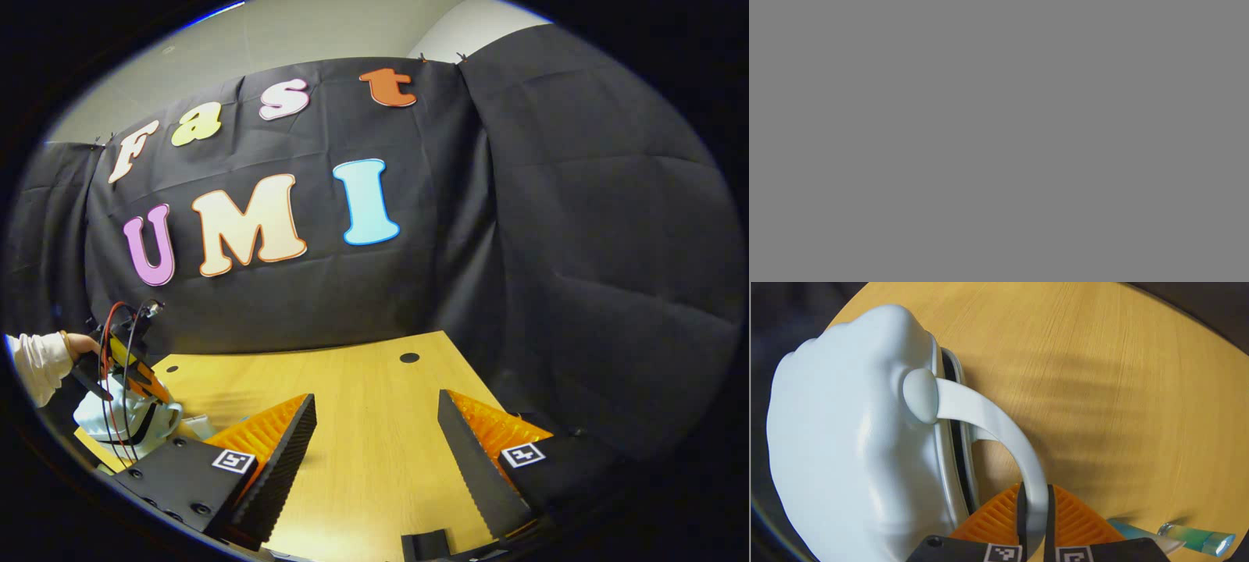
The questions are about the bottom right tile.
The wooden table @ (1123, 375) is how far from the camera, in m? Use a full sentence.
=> The distance from the camera to the wooden table @ (1123, 375) is 0.212 m.
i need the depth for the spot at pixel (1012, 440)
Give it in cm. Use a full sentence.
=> The distance from the camera to the spot at pixel (1012, 440) is 12.8 cm.
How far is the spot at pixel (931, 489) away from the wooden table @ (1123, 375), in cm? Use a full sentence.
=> From the spot at pixel (931, 489) to the wooden table @ (1123, 375) it is 22.9 cm.
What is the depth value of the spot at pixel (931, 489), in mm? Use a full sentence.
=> From the lens, the spot at pixel (931, 489) is about 119 mm away.
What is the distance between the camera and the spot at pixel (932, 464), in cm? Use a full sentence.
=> Looking through the camera, the spot at pixel (932, 464) is about 12.4 cm away.
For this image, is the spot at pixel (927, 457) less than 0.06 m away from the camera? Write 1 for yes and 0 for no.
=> 0
